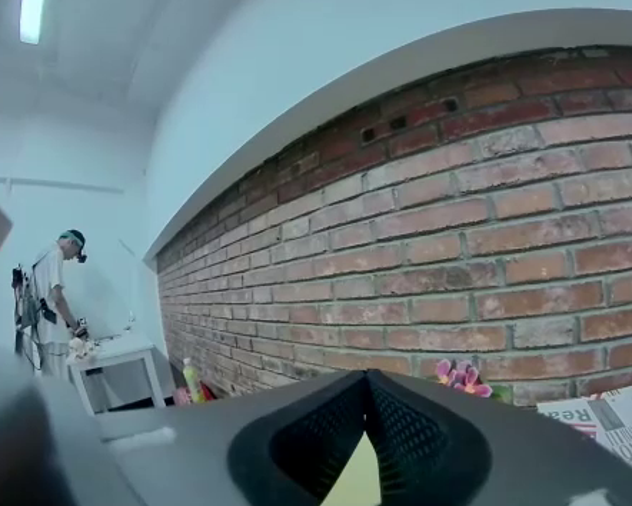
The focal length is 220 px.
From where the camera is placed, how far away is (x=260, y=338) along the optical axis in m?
0.726

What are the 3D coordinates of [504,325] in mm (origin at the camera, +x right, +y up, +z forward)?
(312, -122, 264)

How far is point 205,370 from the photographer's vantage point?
1151 millimetres

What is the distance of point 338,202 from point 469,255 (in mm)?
320

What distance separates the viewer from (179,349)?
1.529m

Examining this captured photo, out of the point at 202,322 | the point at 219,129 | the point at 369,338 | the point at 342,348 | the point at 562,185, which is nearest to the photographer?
the point at 562,185

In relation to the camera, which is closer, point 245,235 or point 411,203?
point 411,203

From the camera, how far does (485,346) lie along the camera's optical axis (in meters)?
0.282

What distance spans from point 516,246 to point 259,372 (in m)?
0.857

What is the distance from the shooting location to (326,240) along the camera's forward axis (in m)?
0.534

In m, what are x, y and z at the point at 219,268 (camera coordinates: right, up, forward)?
(-0.423, -0.061, 0.945)

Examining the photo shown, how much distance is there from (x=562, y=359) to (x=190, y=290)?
1.546 m

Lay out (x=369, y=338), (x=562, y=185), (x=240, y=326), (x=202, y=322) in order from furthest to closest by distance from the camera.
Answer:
(x=202, y=322), (x=240, y=326), (x=369, y=338), (x=562, y=185)

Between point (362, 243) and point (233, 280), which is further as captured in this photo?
point (233, 280)

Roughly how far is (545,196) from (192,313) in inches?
61.55

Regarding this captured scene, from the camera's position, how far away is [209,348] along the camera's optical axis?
3.490ft

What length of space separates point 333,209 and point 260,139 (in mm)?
274

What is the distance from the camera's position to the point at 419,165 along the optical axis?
1.257 ft

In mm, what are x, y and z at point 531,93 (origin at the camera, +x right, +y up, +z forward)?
(374, 318, 227)

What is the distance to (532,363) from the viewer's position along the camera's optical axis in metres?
0.221

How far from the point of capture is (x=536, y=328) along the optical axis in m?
0.225

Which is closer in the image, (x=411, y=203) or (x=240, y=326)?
(x=411, y=203)

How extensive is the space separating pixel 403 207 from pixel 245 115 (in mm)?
526
